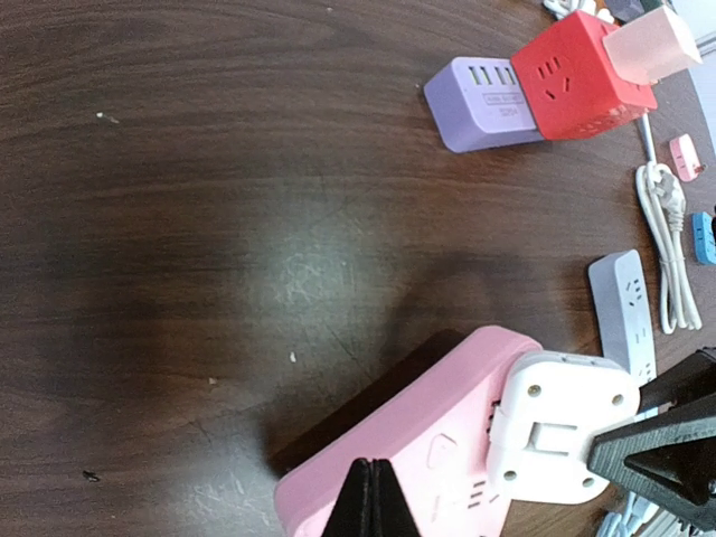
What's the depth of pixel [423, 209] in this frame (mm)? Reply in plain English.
Pixel [423, 209] is at a depth of 201 mm.
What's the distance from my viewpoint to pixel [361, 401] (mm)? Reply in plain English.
In this image, the depth of pixel [361, 401] is roughly 180 mm.
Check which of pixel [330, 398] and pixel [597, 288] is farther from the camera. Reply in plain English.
Between pixel [597, 288] and pixel [330, 398], the one that lies farther from the camera is pixel [597, 288].
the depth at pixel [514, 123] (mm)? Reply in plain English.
The camera depth at pixel [514, 123] is 192 mm.
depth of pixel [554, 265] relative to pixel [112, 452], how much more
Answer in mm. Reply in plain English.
The depth of pixel [554, 265] minus the depth of pixel [112, 452] comes out to 104 mm.
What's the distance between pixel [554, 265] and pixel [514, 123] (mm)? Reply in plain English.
The distance of pixel [554, 265] from pixel [514, 123] is about 102 mm.
